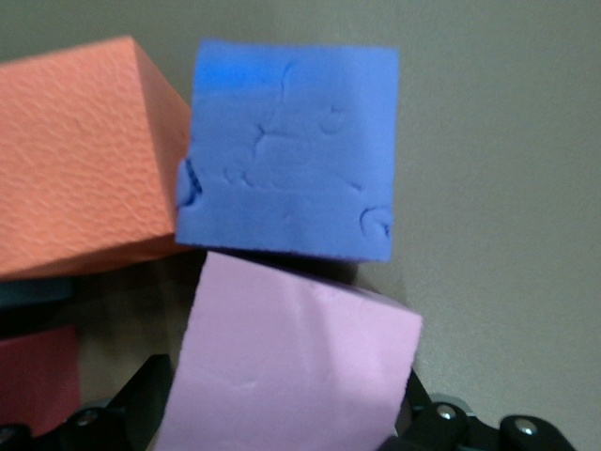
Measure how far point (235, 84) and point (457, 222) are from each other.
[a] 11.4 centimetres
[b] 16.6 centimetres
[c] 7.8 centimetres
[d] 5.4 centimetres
[a]
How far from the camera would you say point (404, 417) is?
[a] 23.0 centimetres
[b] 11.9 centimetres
[b]
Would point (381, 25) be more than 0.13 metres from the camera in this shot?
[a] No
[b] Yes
[b]
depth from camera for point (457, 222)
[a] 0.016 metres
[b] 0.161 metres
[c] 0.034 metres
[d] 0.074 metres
[b]
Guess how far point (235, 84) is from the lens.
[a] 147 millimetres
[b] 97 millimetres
[b]
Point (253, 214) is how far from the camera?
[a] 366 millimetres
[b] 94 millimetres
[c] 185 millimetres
[b]
